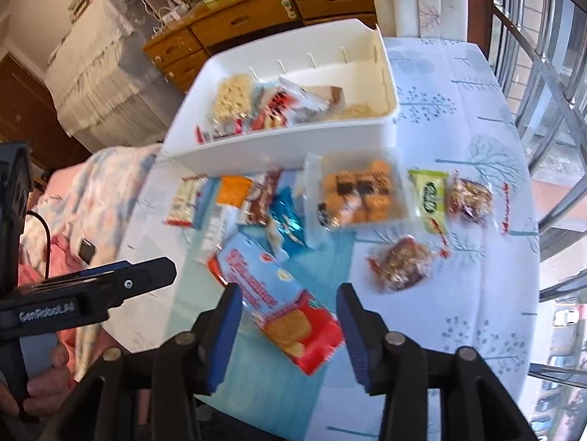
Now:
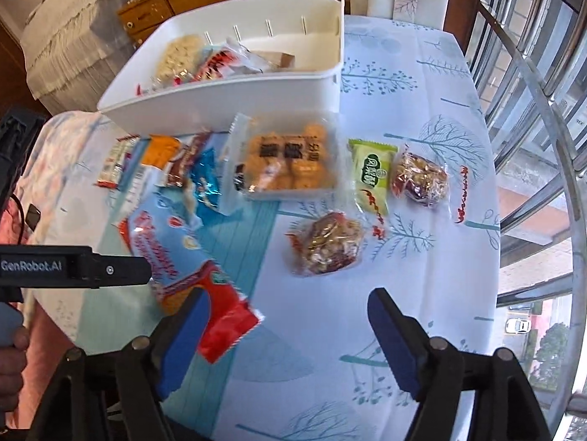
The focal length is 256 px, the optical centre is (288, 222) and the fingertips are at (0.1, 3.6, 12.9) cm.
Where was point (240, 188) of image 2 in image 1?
[324, 224]
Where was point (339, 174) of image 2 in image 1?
[405, 204]
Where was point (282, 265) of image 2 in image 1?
[364, 286]
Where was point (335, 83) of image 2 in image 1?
[394, 124]
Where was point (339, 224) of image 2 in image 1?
[412, 248]
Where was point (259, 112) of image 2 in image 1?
[329, 152]
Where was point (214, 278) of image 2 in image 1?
[310, 304]
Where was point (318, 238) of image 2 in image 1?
[395, 262]
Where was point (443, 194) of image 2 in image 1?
[490, 211]
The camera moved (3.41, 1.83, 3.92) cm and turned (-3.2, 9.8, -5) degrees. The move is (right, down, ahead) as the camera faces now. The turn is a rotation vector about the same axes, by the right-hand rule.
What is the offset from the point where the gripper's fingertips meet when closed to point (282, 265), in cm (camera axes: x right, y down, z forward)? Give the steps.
Same point in image 1: (364, 286)
Lens distortion: too large to triangulate
Estimated depth ≈ 22.3 cm
Right of the camera = (x - centre x) · depth / focal length = (282 - 288) · 22.3 / 256 = -0.5 cm
Down from the camera = (y - centre y) · depth / focal length = (265 - 222) · 22.3 / 256 = 3.7 cm
From the fingertips = (right, down, depth) - fingertips = (-0.5, 3.7, 22.3) - (0.1, 3.6, 12.9) = (-0.6, 0.1, 9.4) cm
Between the fingers? no
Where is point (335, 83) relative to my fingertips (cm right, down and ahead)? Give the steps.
Same point in image 1: (394, 124)
Lens distortion: too large to triangulate
Estimated depth ≈ 19.5 cm
Right of the camera ≈ 4.0 cm
Down from the camera ≈ -12.0 cm
From the fingertips = (right, down, depth) - fingertips = (4.0, -12.0, 19.5) - (0.1, 3.6, 12.9) = (3.9, -15.6, 6.6) cm
Between the fingers? no
